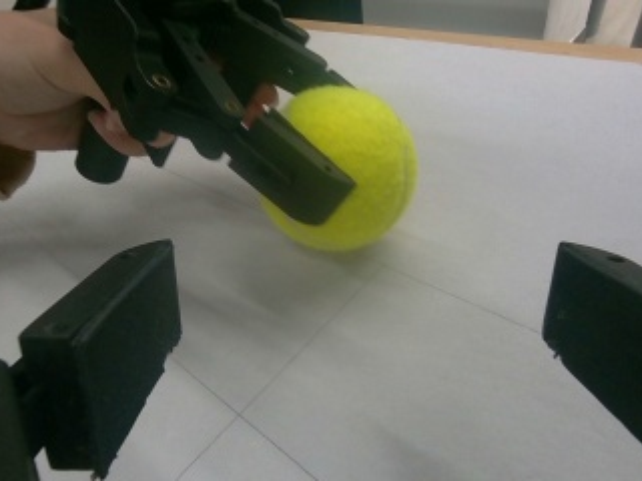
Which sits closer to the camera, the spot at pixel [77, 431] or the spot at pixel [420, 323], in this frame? The spot at pixel [77, 431].
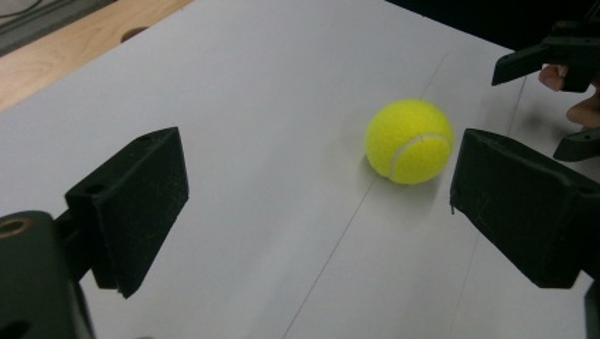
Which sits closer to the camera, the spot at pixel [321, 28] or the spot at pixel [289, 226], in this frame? The spot at pixel [289, 226].
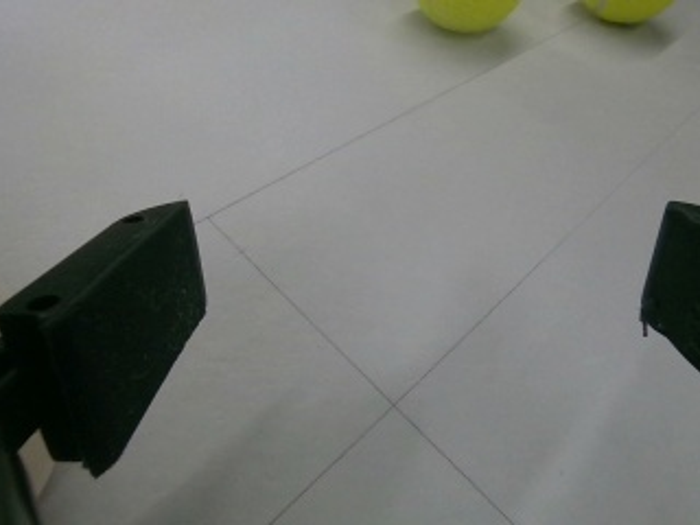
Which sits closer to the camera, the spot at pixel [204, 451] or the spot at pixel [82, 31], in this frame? The spot at pixel [204, 451].
